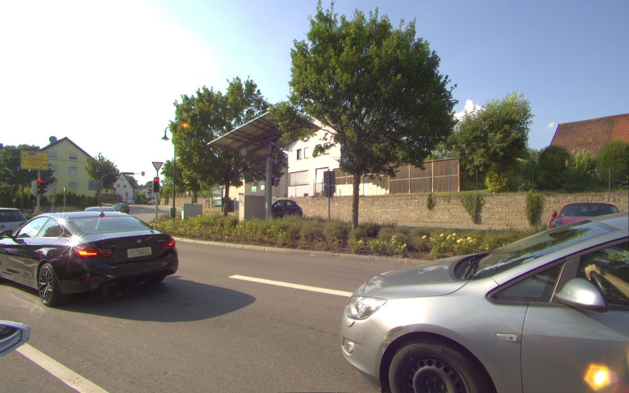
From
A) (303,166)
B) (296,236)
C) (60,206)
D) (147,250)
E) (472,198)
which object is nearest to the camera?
(147,250)

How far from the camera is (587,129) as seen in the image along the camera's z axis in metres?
34.5

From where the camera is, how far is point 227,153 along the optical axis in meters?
18.3

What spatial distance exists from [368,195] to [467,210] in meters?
10.7

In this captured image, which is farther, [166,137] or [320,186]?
[320,186]

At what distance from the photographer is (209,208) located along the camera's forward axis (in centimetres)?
4697

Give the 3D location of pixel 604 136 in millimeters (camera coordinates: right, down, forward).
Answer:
(28802, -6294, 31977)

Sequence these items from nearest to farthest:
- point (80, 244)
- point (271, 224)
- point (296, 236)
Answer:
point (80, 244)
point (296, 236)
point (271, 224)

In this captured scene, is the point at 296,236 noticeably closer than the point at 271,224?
Yes

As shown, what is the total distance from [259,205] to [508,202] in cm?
1502

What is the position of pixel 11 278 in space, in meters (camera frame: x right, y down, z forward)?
(-6.02, 1.44, 6.38)

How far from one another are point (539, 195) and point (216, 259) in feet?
60.2

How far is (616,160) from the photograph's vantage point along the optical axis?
1692cm

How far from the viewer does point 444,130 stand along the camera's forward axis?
9171 mm

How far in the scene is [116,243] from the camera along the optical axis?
4917mm

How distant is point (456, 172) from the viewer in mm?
24342

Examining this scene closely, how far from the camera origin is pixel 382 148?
32.1 feet

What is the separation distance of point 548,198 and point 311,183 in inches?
1048

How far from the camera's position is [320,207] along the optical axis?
3235cm

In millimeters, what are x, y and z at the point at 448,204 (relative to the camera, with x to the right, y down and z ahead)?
(9336, 142, 22373)

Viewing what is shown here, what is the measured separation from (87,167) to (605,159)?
6455 centimetres

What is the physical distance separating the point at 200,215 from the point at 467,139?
1718cm
